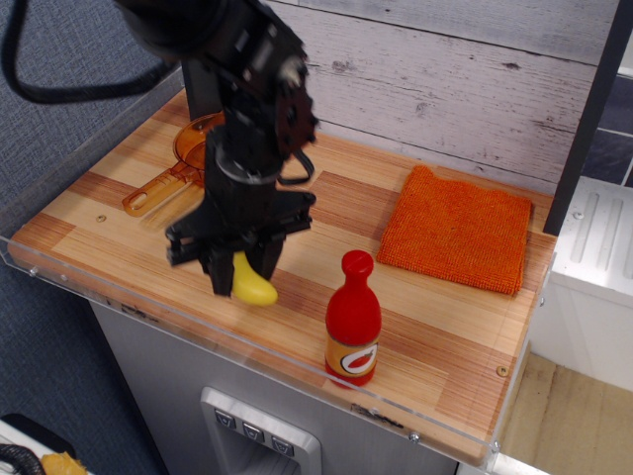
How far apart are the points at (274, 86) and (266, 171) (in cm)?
6.3
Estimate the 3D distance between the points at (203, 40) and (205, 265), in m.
0.213
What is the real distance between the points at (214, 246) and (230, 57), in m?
0.146
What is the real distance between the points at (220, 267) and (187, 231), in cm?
3.7
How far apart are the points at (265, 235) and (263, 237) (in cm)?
0.5
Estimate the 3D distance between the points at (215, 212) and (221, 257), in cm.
2.9
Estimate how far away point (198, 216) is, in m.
0.375
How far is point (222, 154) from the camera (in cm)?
34.9
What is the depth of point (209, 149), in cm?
37.1
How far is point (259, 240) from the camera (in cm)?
40.5
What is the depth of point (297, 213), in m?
0.418
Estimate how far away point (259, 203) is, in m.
0.368
